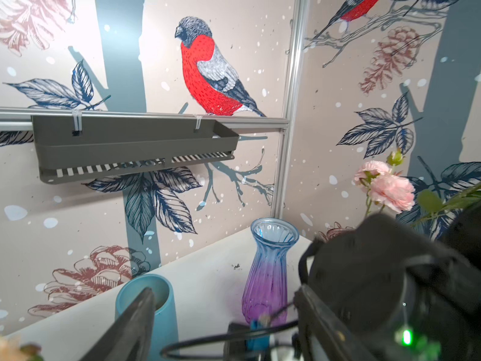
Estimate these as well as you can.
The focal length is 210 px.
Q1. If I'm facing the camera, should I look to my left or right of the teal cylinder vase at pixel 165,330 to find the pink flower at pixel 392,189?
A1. left

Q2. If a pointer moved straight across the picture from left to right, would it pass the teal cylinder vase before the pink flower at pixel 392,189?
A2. yes

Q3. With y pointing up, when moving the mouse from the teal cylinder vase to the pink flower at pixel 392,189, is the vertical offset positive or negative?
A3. positive

